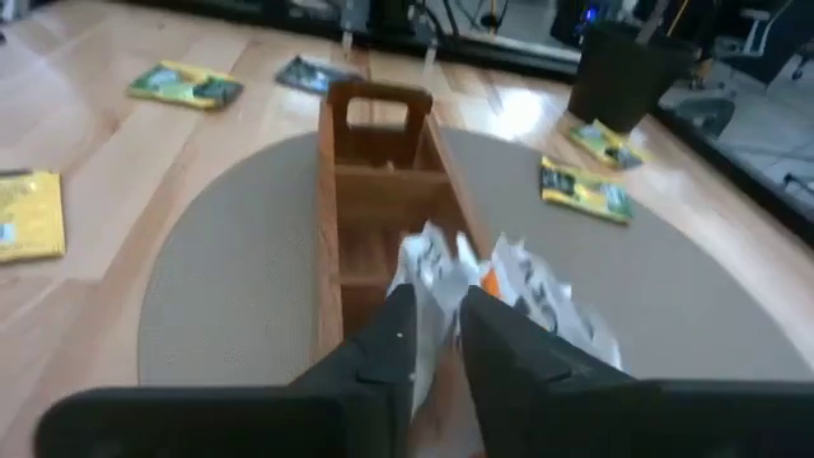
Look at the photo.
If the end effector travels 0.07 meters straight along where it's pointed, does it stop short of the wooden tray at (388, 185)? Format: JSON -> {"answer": true}
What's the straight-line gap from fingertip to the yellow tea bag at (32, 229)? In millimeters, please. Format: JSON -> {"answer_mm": 217}
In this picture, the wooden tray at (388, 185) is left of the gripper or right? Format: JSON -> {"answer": "left"}
